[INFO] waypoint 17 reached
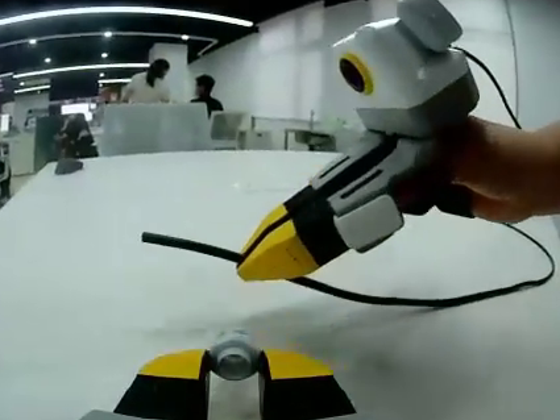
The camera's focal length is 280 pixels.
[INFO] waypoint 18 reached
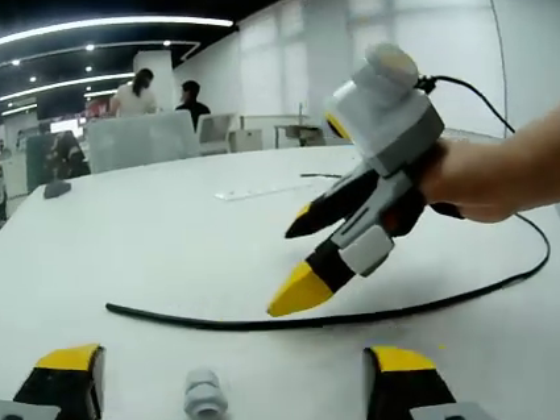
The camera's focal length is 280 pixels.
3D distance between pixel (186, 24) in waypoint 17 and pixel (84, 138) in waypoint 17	4.03 metres.
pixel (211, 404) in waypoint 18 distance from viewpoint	0.12 metres.
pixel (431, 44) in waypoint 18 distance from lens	2.04 metres.
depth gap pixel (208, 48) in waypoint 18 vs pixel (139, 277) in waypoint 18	5.09 metres.
